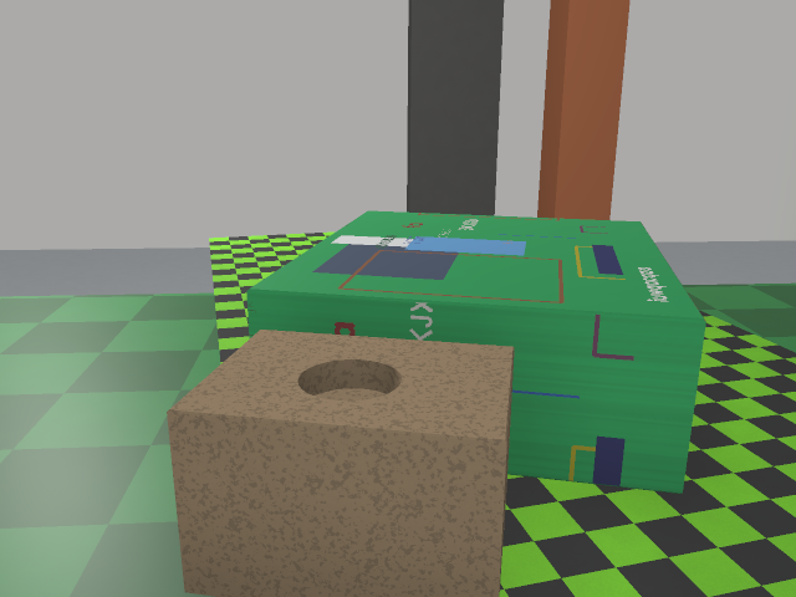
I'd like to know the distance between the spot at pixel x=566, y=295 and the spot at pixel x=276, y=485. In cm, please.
13.1
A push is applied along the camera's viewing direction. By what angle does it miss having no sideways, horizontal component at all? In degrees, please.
73
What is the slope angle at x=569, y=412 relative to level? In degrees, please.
90
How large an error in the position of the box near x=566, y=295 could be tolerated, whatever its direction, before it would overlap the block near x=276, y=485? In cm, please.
1.5
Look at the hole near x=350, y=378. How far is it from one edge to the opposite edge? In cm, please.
3.1
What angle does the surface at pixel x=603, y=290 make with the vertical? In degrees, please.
90
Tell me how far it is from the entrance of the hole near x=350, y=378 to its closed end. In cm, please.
1.0
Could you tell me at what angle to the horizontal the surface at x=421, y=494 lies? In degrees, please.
90
